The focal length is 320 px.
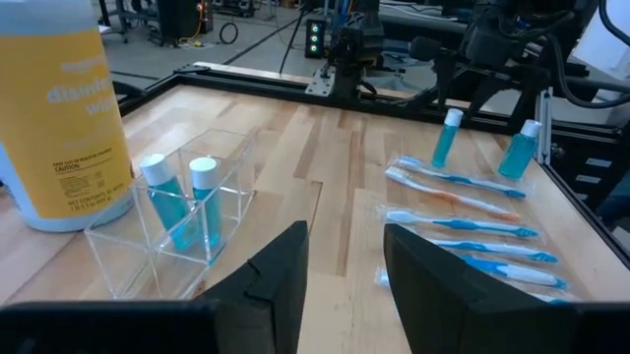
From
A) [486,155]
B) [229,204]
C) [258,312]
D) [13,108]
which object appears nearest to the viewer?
[258,312]

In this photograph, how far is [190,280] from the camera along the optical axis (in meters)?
0.298

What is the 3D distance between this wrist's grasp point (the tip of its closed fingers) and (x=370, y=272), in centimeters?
23.4

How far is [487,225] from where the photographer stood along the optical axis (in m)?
0.392

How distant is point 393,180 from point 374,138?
0.135 meters

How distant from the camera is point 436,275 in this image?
0.225 ft

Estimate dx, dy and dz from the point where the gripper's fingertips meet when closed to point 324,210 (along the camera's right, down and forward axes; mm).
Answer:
(-2, 20, 292)

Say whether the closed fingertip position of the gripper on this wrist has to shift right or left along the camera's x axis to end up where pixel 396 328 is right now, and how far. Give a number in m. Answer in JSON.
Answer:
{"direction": "right", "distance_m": 0.059}

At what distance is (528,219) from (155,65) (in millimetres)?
3572

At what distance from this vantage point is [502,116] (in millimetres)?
679

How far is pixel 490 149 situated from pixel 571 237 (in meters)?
0.228

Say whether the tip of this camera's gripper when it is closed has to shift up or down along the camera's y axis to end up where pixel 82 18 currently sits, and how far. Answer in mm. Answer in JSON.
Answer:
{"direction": "up", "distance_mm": 153}

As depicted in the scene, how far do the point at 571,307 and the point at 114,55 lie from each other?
13.696 feet

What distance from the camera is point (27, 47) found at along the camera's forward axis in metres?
0.240

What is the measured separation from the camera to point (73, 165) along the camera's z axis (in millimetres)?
294

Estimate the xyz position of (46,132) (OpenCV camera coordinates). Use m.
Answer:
(-0.234, -0.041, 0.271)

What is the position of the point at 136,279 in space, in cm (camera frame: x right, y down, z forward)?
(-16.8, 9.2, 29.3)

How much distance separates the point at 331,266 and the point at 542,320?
0.298 meters

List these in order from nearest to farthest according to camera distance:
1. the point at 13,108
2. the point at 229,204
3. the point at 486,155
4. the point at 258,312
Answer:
the point at 258,312, the point at 13,108, the point at 229,204, the point at 486,155

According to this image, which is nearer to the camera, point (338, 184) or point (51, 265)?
point (51, 265)

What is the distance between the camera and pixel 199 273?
0.306 m

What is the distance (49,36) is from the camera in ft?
0.804

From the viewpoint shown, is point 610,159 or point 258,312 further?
point 610,159

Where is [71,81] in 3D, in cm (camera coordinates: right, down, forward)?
(-20.9, -8.4, 26.6)

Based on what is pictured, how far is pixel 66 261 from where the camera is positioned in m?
0.300

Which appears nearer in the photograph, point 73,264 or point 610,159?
point 73,264

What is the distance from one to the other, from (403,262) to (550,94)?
67.2 centimetres
